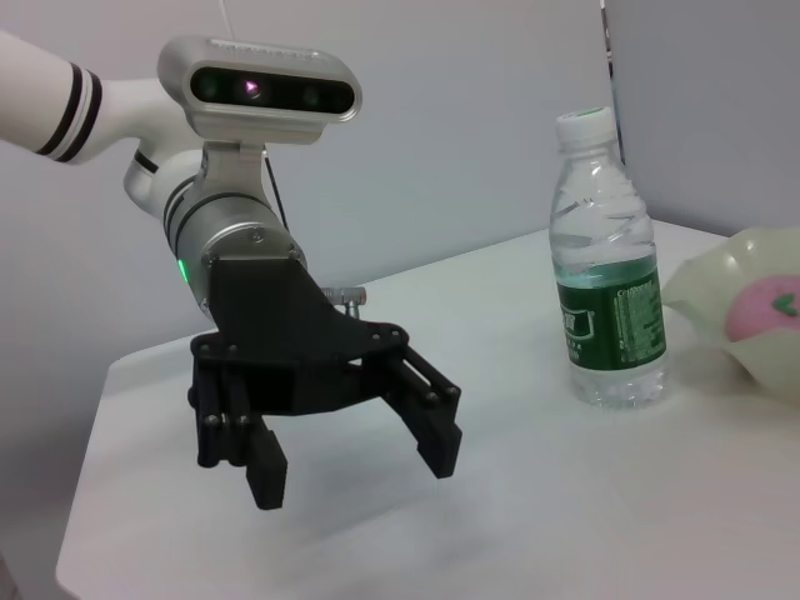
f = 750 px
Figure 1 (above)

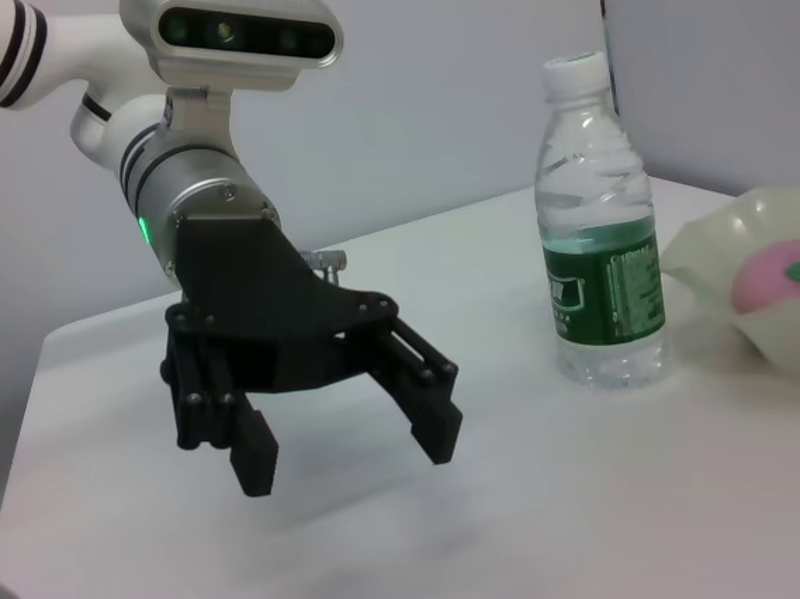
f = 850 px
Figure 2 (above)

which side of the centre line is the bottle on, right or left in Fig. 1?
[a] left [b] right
[b]
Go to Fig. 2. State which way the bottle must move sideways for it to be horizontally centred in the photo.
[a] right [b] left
[b]
